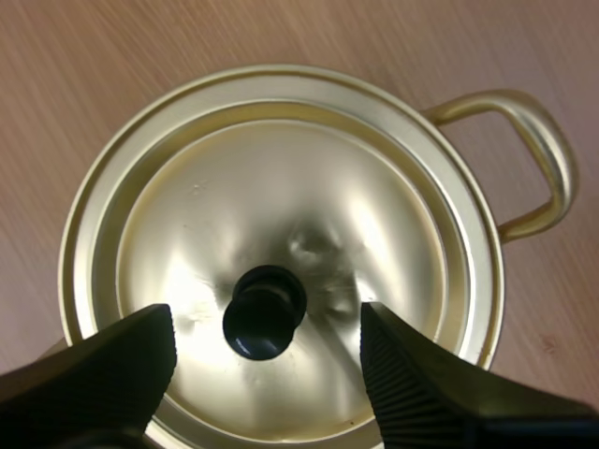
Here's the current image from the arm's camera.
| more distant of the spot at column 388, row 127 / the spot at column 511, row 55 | The spot at column 511, row 55. |
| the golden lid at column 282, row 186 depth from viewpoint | 14.1 cm. |
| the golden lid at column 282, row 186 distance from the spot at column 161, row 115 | 5.2 cm. |
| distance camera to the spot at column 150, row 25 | 20.2 cm. |
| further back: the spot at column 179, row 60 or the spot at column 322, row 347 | The spot at column 179, row 60. |
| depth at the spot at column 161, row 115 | 13.5 cm. |
